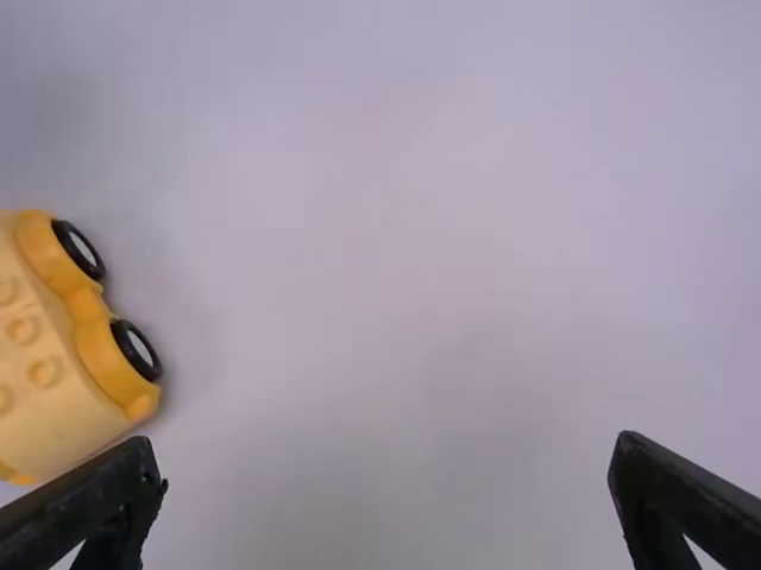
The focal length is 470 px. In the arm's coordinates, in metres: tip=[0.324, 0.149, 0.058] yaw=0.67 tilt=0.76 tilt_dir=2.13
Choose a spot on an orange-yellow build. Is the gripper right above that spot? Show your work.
Orange-yellow build: at (73, 394)
Going straight down, the gripper lands at: (363, 449)
Error right in the image ≈ -0.093 m
Error up in the image ≈ 0.018 m
Image right, in the arm's axes = (cos(yaw), sin(yaw)) = (cos(0.67), sin(0.67)) = (0.784, 0.621)
Image up, in the arm's axes = (-sin(yaw), cos(yaw)) = (-0.621, 0.784)
Move = error right × image right + error up × image up = -0.093 × (0.784, 0.621) + 0.018 × (-0.621, 0.784) = (-0.084, -0.044) m
Goal = tip + move = (0.324, 0.149) + (-0.084, -0.044) = (0.240, 0.105) m
Length of the move = √((-0.084)² + (-0.044)²) = 0.095 m
Lined up (within 0.02 m)? 0.095 ≥ 0.02, so no
